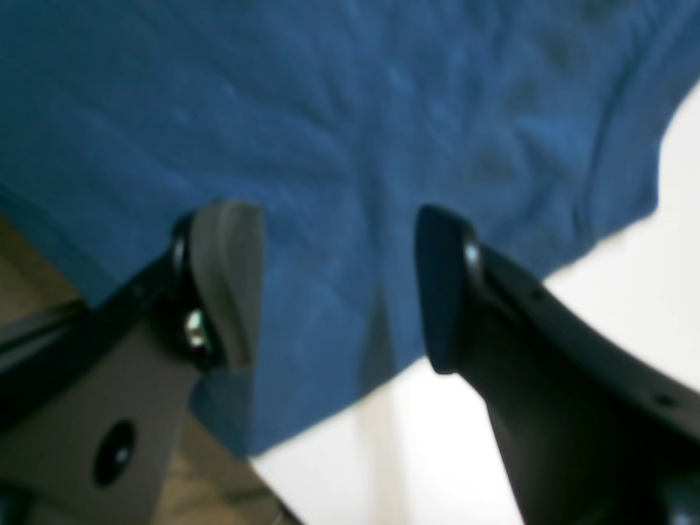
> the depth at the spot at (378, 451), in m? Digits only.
0.170
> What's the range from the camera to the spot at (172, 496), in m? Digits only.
0.928
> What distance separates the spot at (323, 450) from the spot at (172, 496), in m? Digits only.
0.984
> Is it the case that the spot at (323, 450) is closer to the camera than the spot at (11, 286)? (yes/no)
Yes.
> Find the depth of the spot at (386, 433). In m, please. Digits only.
0.170
